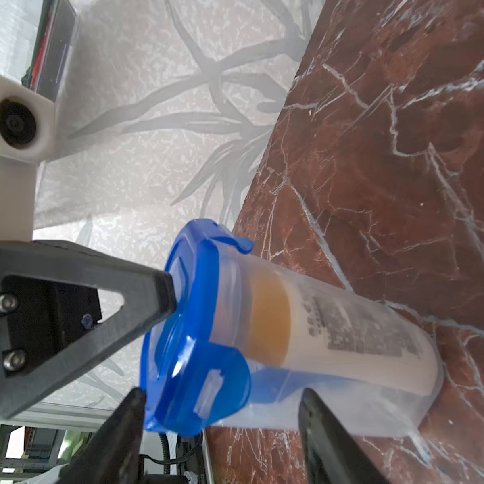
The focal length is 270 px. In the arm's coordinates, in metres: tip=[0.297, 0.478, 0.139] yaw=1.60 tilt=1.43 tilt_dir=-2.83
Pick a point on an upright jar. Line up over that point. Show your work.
Upright jar: pixel (343, 347)
Going straight down, the gripper lands at: (454, 442)
Error right in the picture: about 0.012 m, ignoring height (the point only appears left of the landing spot because of the viewpoint)
Error up in the picture: about 0.025 m
Picture right, in the arm's axes = (cos(yaw), sin(yaw)) = (cos(1.60), sin(1.60)) = (-0.029, 1.000)
Picture up, in the arm's axes = (-sin(yaw), cos(yaw)) = (-1.000, -0.029)
Move = error right * picture right + error up * picture up = 0.012 * (-0.029, 1.000) + 0.025 * (-1.000, -0.029) = (-0.025, 0.011) m
Goal = tip + move = (0.297, 0.478) + (-0.025, 0.011) = (0.272, 0.489) m
Distance to move = sqrt((-0.025)^2 + 0.011^2) = 0.027 m
Lined up before moving (within 0.02 m)? 0.027 >= 0.02, so no
